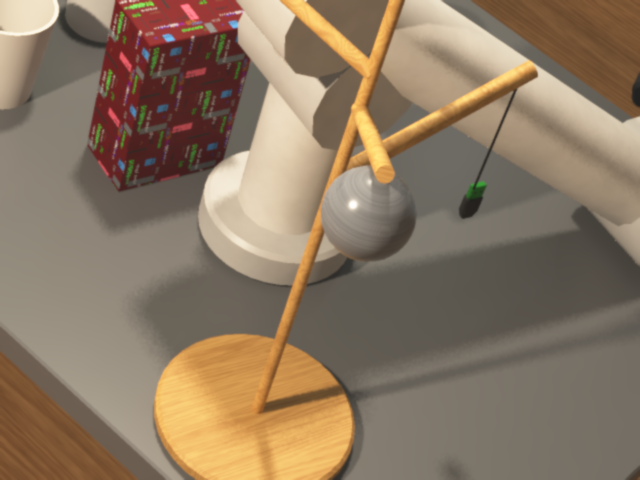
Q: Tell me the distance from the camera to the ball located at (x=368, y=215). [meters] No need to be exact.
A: 1.0
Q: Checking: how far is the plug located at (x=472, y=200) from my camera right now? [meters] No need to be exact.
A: 1.2
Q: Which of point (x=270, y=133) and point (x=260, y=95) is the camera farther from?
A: point (x=260, y=95)
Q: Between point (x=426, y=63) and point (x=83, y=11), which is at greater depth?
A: point (x=83, y=11)
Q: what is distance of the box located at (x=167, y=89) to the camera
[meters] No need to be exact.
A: 1.4
